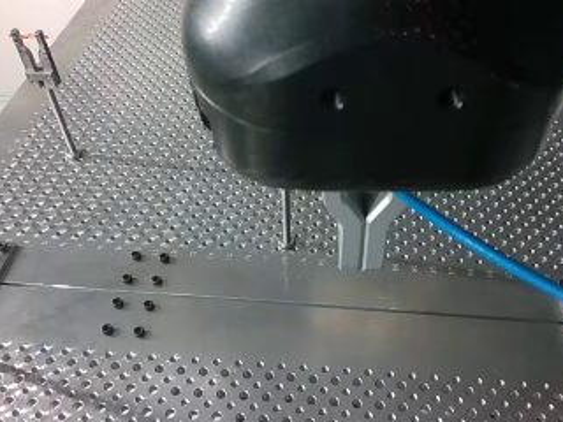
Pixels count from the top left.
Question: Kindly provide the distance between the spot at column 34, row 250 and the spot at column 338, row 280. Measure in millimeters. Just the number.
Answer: 327

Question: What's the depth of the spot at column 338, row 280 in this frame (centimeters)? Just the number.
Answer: 55.8

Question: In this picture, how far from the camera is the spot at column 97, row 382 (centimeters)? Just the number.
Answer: 48.9

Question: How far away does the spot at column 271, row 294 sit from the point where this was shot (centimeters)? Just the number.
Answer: 54.8

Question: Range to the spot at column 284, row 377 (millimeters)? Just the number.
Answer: 487

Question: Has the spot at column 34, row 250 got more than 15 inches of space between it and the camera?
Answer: Yes.

